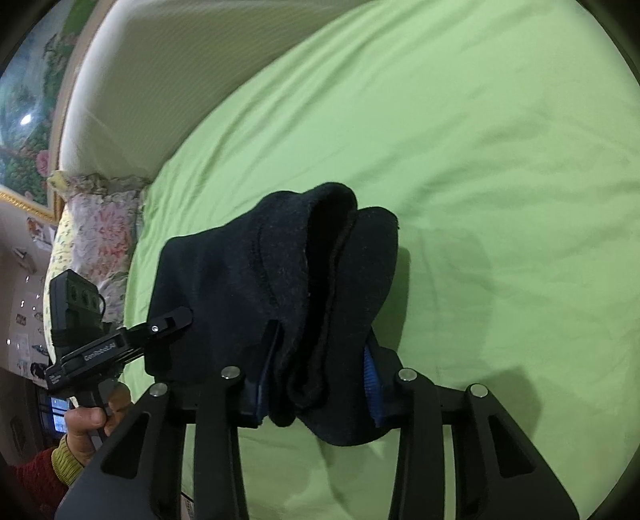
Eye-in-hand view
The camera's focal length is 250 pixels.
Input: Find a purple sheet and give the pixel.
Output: There isn't a purple sheet in this view.
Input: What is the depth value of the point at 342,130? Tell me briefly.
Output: Estimated at 8.3 in.
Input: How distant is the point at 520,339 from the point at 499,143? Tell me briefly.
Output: 4.8 in
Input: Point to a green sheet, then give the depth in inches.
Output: 500,160, 4.5 in
